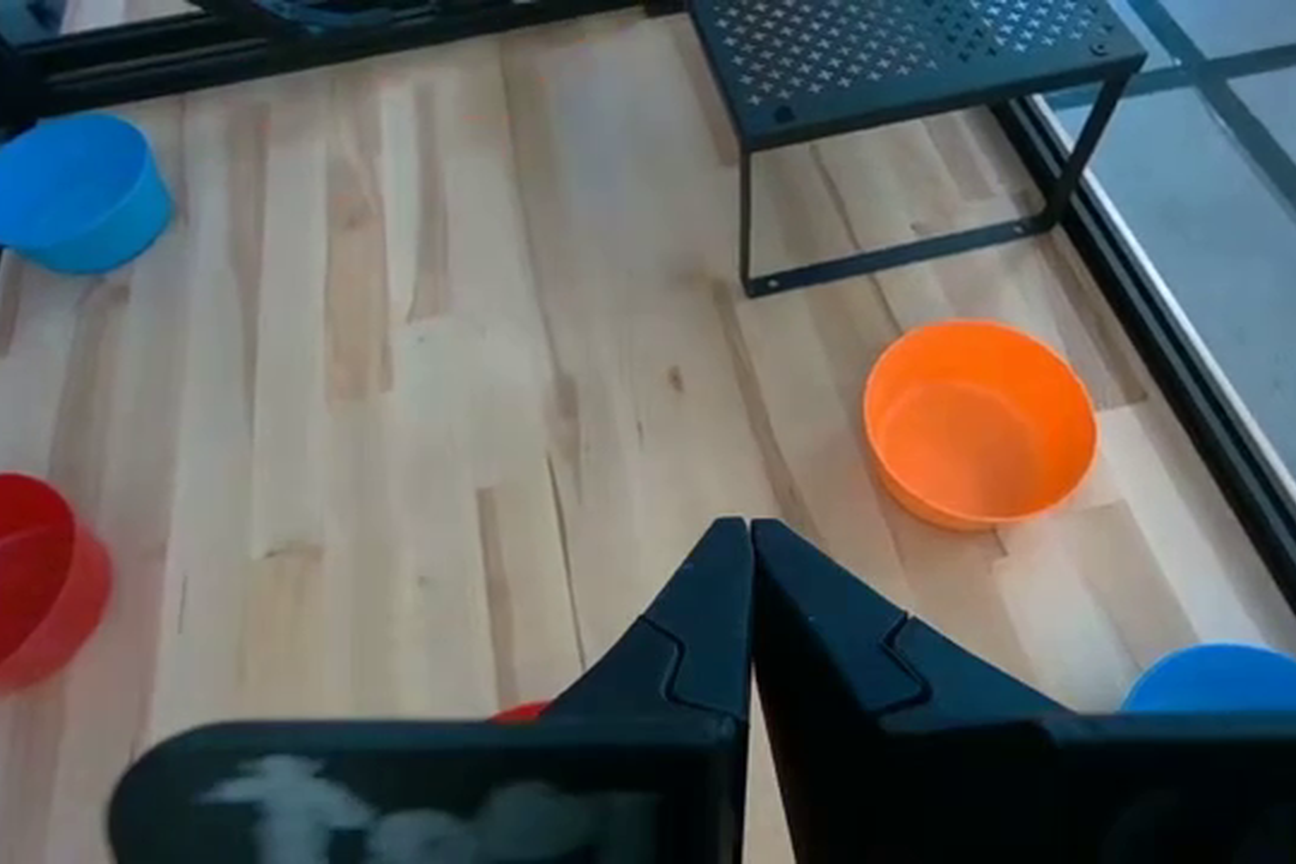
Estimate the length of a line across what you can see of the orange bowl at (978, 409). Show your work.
Physical size ≈ 11.7 cm
Edge pixels: (867, 426), (1095, 426)
Size in pixels = 1095 - 867 = 228 px
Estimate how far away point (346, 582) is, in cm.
42.7
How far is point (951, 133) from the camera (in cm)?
56.6
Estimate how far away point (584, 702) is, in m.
0.061
